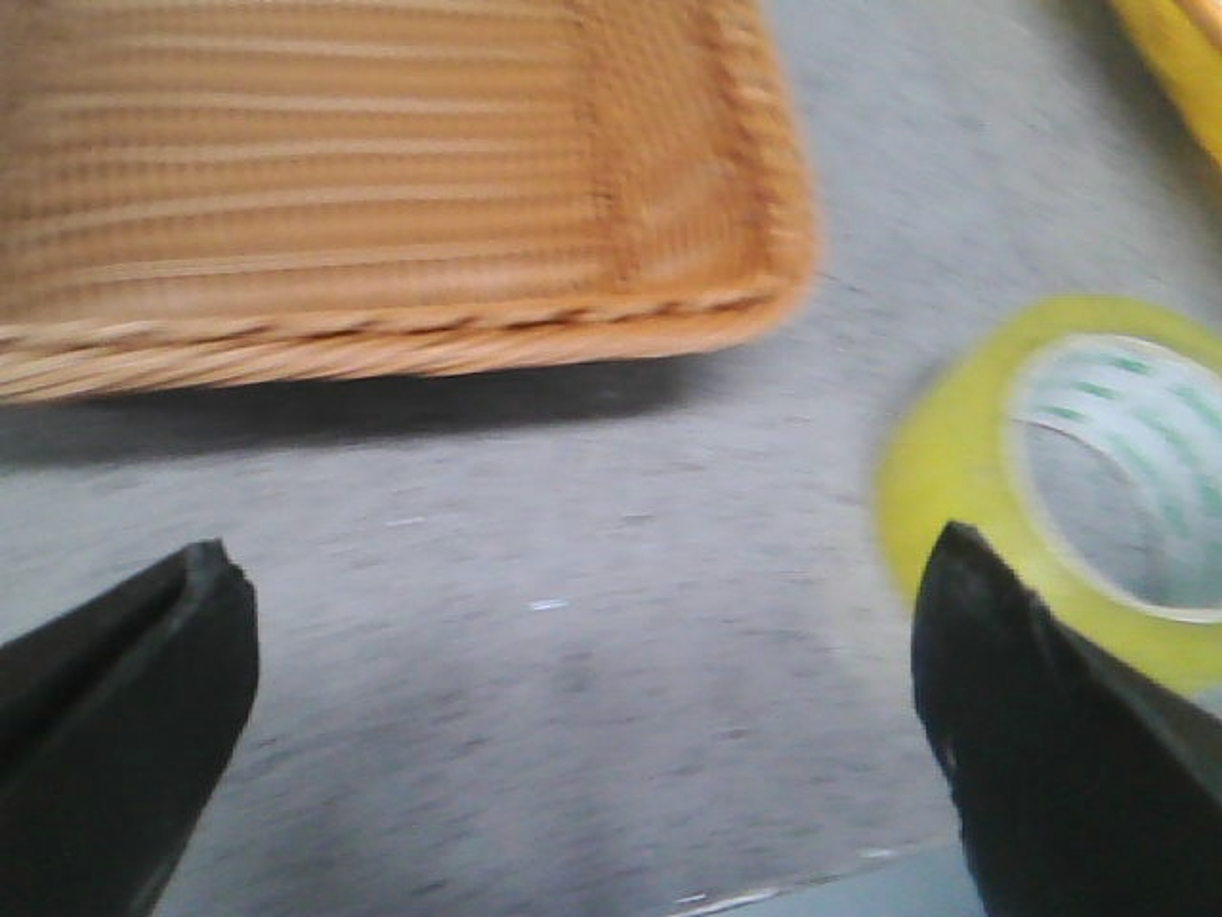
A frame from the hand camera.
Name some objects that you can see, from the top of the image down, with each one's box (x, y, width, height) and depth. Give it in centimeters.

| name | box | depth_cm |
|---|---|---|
| brown wicker basket | [0, 0, 813, 399] | 27.8 |
| yellow tape roll | [878, 296, 344, 397] | 27.5 |

